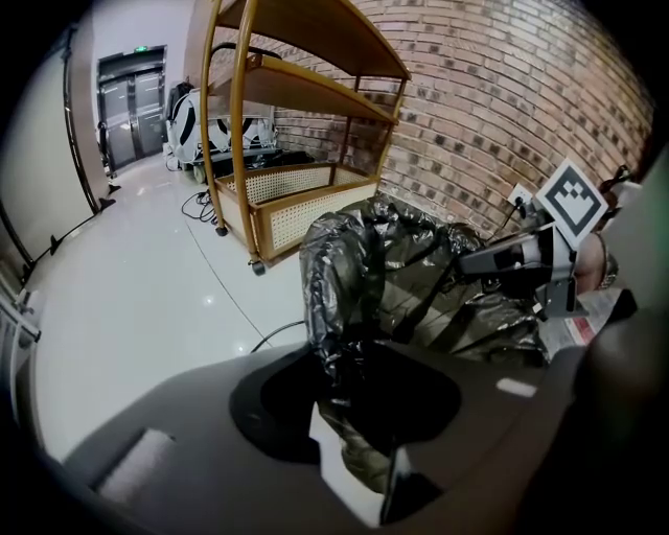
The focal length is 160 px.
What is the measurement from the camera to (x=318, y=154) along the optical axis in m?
0.88

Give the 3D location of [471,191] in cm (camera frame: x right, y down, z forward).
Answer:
(57.3, -31.2, 52.2)

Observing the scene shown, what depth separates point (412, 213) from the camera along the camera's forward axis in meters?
0.15

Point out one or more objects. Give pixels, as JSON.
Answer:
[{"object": "black trash bag", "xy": [356, 273]}]

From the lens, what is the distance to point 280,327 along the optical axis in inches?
12.54

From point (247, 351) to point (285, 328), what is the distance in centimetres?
9.4

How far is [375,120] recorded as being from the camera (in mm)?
593

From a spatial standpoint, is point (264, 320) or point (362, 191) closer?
point (264, 320)

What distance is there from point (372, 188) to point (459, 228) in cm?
59.8

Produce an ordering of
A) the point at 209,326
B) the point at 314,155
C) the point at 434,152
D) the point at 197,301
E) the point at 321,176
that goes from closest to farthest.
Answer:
the point at 209,326
the point at 197,301
the point at 434,152
the point at 321,176
the point at 314,155

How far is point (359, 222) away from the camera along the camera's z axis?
0.428 ft

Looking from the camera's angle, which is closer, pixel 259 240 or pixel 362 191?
pixel 259 240

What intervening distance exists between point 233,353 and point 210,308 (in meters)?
0.13

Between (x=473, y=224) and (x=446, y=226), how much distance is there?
661 millimetres

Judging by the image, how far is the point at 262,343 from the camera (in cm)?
28.8

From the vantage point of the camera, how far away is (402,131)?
1.834ft

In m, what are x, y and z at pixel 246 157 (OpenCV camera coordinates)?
(-0.616, -0.716, 0.844)

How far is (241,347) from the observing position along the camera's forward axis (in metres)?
0.27
